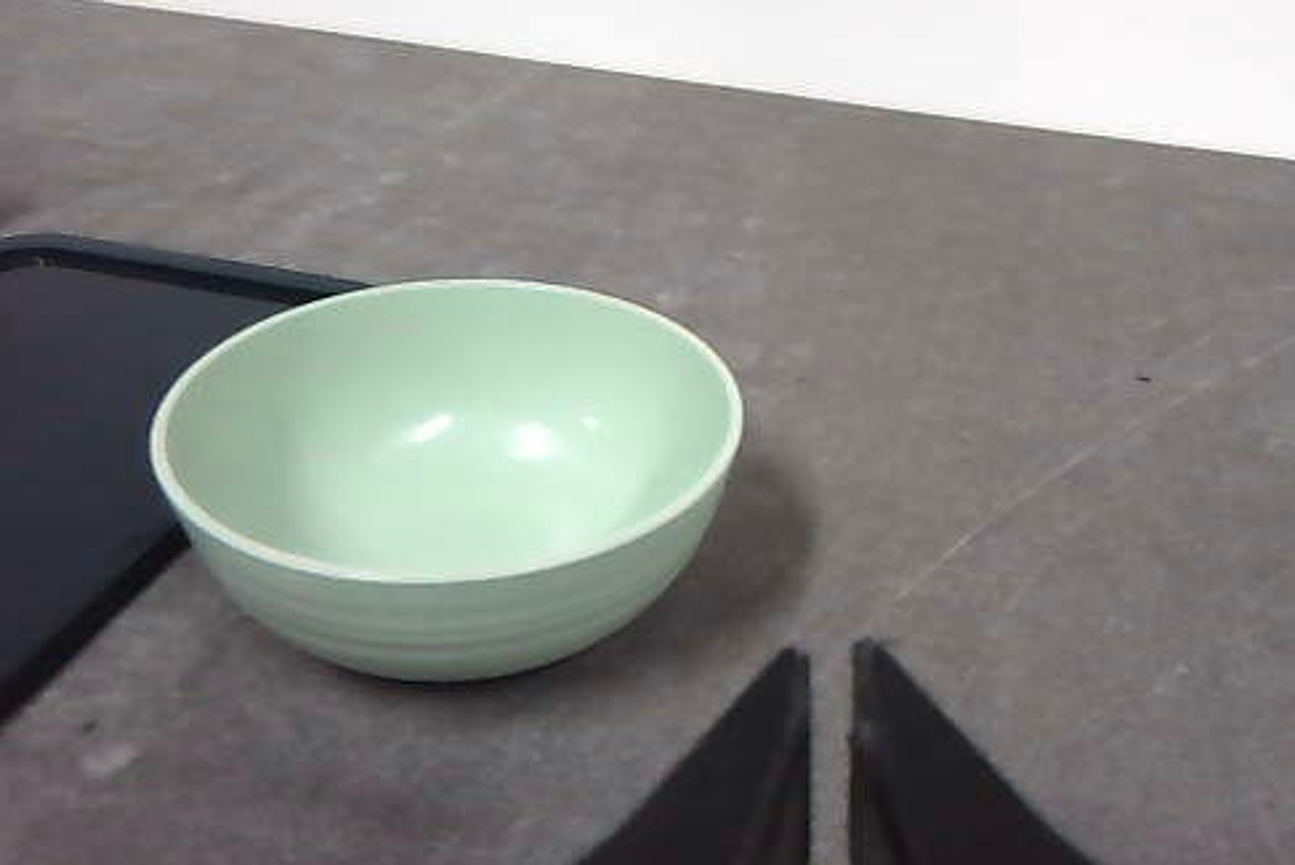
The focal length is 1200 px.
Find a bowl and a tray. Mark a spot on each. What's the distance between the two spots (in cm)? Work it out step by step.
Bowl: pixel (442, 477), depth ≈ 35.7 cm
Tray: pixel (75, 331), depth ≈ 40.6 cm
Offset in the image plane ≈ 14.6 cm
Depth offset = 40.6 − 35.7 = 4.9 cm
Distance = √(offset in the image plane² + depth offset²) = √(14.6² + 4.9²) = 15.4 cm
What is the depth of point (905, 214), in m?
0.58
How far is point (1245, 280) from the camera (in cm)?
54.4
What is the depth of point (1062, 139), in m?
0.70
